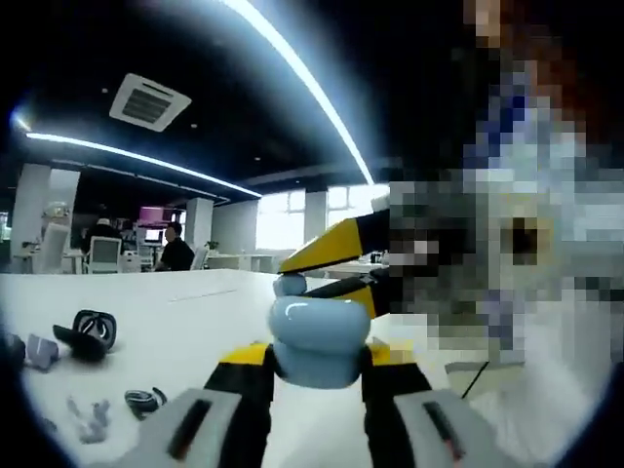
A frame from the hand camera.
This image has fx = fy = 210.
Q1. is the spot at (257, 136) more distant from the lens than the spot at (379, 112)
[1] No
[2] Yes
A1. [2]

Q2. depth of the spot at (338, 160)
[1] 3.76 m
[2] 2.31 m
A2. [1]

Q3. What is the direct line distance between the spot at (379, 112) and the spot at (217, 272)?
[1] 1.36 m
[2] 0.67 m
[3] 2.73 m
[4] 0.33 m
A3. [3]

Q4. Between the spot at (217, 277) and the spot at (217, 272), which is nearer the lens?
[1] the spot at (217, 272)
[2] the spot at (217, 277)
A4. [2]

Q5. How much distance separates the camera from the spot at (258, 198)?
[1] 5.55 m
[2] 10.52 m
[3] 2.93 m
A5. [1]

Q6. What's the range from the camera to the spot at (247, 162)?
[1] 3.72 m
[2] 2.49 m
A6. [1]

